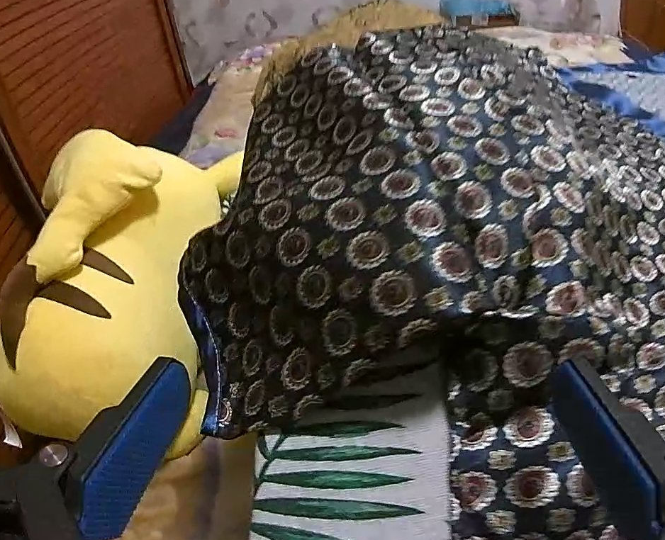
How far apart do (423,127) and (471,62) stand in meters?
0.067

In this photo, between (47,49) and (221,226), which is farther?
(47,49)

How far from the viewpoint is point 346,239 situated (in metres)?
0.163

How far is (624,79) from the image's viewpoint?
32.6 centimetres

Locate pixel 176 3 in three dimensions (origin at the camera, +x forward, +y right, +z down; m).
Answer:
(1.728, -0.776, -1.255)

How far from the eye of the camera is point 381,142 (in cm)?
18.2

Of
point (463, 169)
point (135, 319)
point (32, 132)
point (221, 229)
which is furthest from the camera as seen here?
point (32, 132)

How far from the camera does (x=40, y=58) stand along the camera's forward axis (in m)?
0.536

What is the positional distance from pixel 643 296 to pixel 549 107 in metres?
0.120

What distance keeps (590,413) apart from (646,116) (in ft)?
1.029

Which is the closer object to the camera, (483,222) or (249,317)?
(483,222)

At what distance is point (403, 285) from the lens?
0.486ft

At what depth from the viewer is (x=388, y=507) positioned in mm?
131

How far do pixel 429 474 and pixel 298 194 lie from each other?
122 mm

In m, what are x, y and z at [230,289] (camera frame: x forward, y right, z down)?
(0.190, -0.045, 0.009)

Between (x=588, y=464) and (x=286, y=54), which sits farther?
(x=286, y=54)

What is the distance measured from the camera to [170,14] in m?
1.002

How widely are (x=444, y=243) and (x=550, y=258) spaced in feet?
0.134

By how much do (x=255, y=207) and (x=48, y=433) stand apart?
0.335 metres

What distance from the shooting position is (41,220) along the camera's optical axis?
1.882ft

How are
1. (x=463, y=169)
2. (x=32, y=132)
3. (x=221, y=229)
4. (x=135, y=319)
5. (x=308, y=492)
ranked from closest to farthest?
(x=308, y=492) → (x=463, y=169) → (x=221, y=229) → (x=135, y=319) → (x=32, y=132)

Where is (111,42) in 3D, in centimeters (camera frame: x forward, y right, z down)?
(74.9, -47.7, -46.6)

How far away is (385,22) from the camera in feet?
1.034
